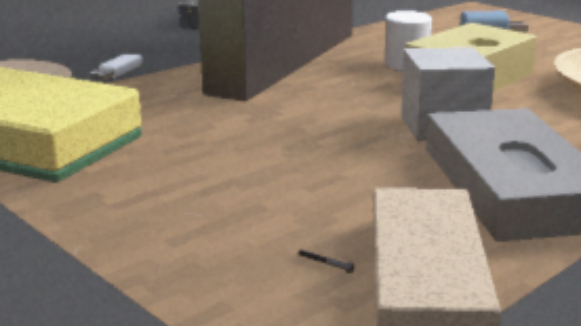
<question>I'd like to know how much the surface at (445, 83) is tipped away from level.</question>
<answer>90°</answer>
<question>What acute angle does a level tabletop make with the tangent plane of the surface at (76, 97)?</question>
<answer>0°</answer>
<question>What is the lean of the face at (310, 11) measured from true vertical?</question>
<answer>0°</answer>
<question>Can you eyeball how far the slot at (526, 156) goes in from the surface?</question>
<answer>0.005 m</answer>
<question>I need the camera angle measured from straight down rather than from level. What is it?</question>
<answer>67°</answer>
